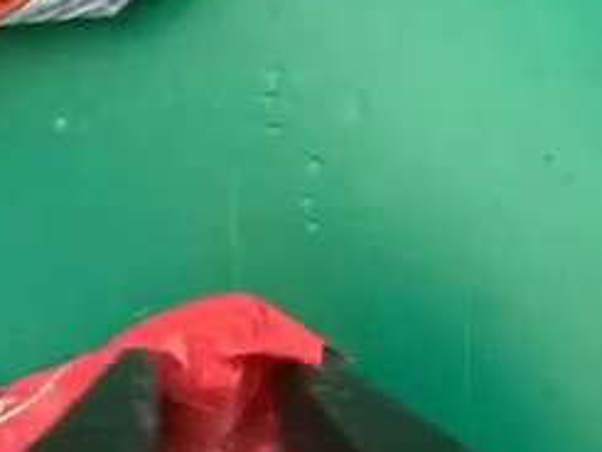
Q1. What's the camera's distance to the red packet at (197, 391)? No need to be exact.
A1. It's roughly 99 mm from the lens.

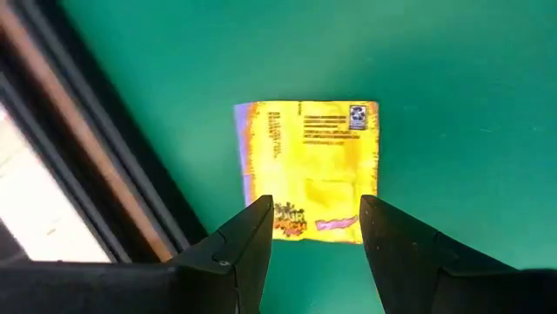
Q2. What's the camera's distance to point (412, 277)? No need to be exact.
A2. It's roughly 67 mm from the lens.

